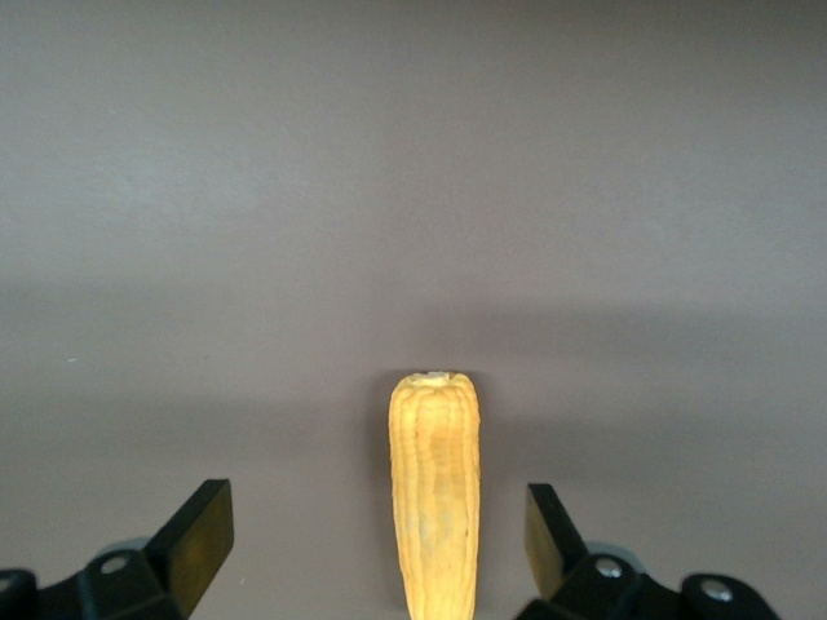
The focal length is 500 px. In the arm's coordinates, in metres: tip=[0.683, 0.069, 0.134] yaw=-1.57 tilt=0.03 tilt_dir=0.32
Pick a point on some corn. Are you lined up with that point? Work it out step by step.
Corn: at (434, 410)
Spot straight below the gripper: (396, 410)
Gap right in the image ≈ 0.020 m
Gap up in the image ≈ 0.002 m
Image right, in the arm's axes = (cos(yaw), sin(yaw)) = (cos(-1.57), sin(-1.57)) = (0.001, -1.000)
Image up, in the arm's axes = (-sin(yaw), cos(yaw)) = (1.000, 0.001)
Move = gap right · image right + gap up · image up = 0.020 · (0.001, -1.000) + 0.002 · (1.000, 0.001) = (0.002, -0.020) m
New position = tip + move = (0.683, 0.069) + (0.002, -0.020) = (0.685, 0.049) m
Length of the move = √(0.002² + (-0.020)²) = 0.02010 m
Lined up (within 0.02 m)? 0.02010 ≥ 0.02, so no
